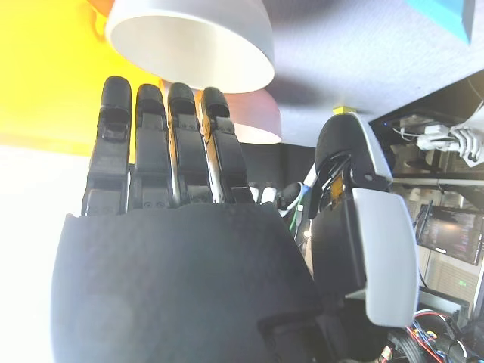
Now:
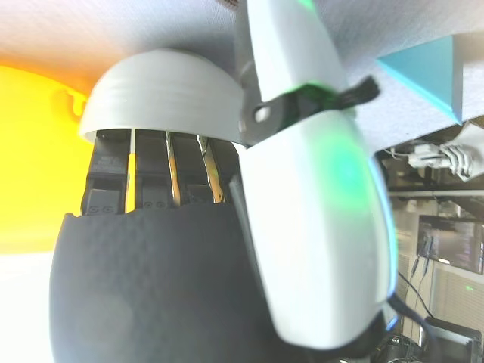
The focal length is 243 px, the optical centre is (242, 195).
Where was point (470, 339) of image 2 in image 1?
[458, 306]
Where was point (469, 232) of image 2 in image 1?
[469, 223]
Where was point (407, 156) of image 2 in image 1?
[417, 137]
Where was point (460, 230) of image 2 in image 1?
[460, 221]
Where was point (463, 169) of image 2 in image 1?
[471, 153]
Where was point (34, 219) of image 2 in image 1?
[56, 121]
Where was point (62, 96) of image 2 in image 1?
[86, 9]
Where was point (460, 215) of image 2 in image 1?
[462, 207]
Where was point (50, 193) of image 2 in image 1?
[72, 100]
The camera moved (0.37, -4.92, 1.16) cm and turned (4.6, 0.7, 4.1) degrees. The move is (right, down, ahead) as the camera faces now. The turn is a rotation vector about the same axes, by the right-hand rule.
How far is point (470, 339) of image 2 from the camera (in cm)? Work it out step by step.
Same point in image 1: (458, 306)
Lens distortion: too large to triangulate
Estimated depth: about 42.4 cm
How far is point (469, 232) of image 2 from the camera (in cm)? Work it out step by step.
Same point in image 1: (469, 223)
Lens distortion: too large to triangulate
Estimated depth: about 178.6 cm
